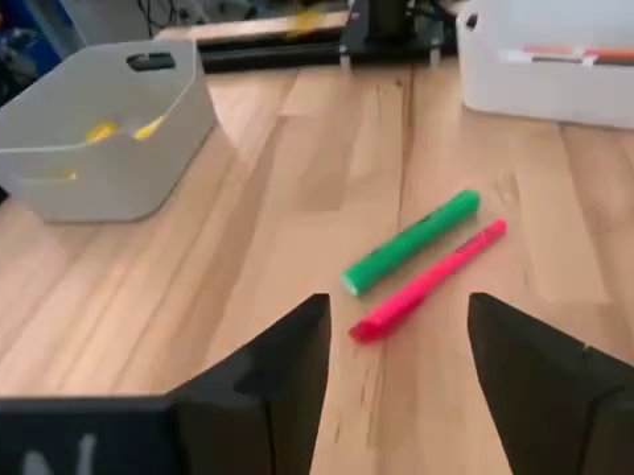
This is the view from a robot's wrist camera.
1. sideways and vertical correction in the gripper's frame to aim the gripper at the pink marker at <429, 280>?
right 31 mm / down 62 mm
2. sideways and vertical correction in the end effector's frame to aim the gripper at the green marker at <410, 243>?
right 20 mm / down 45 mm
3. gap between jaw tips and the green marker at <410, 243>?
184 mm
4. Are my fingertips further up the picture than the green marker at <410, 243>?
no
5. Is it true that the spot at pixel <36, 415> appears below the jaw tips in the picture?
yes
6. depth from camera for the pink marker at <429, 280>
274 mm
